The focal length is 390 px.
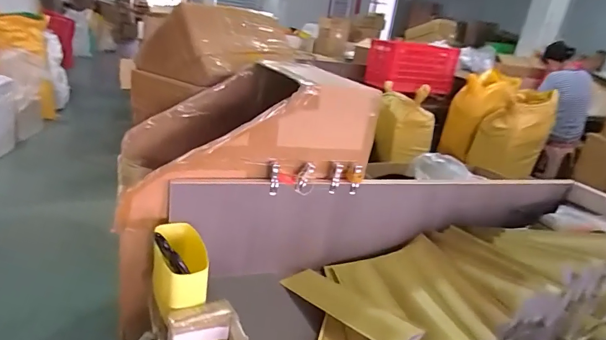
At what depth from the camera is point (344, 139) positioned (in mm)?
775

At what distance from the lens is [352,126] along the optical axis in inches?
30.42

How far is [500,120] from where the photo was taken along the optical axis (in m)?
2.570

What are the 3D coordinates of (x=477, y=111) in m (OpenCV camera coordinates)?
(1.111, -0.372, 2.618)

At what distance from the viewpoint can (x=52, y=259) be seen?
1979 mm

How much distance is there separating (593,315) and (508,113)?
83.12 inches

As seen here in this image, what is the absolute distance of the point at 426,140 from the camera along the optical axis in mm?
2452

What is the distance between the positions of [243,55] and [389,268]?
71.1 cm

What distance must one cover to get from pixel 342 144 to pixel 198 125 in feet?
1.355

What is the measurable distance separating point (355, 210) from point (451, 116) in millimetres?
2183

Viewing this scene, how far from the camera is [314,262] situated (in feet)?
2.661

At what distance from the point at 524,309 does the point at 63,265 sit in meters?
2.127

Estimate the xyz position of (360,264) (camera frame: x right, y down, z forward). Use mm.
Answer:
(118, 196, 819)

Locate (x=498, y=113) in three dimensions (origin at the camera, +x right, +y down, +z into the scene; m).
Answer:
(1.229, -0.360, 2.594)

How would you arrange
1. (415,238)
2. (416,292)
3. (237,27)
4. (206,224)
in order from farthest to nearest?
(237,27), (415,238), (206,224), (416,292)

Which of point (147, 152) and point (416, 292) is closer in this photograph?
point (416, 292)

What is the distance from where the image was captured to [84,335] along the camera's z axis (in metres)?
1.443

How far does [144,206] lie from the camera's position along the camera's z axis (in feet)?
2.221

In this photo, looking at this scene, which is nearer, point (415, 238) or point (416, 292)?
point (416, 292)

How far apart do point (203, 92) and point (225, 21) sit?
21.2 cm

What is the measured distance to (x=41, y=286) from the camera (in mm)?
1934

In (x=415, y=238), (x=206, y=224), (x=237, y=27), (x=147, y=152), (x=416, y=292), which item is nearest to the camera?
(x=416, y=292)
